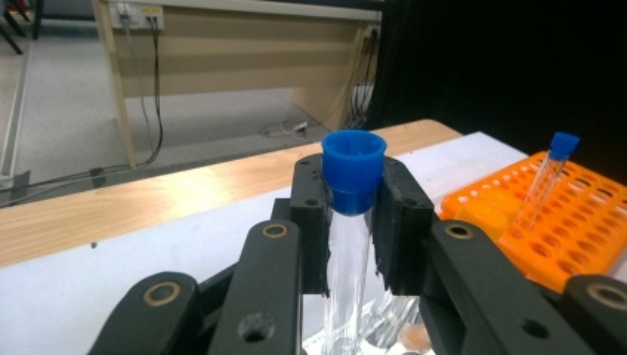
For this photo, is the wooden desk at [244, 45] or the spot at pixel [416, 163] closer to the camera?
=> spot at pixel [416, 163]
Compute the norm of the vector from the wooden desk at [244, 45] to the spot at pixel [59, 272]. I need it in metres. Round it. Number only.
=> 1.40
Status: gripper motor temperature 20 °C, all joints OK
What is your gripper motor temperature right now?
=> 20 °C
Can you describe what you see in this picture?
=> My black gripper is holding a clear tube with a blue cap above a table partly covered in white, with an orange rack holding another blue-capped tube to the right.
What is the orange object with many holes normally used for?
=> It is normally used to hold test tubes upright.
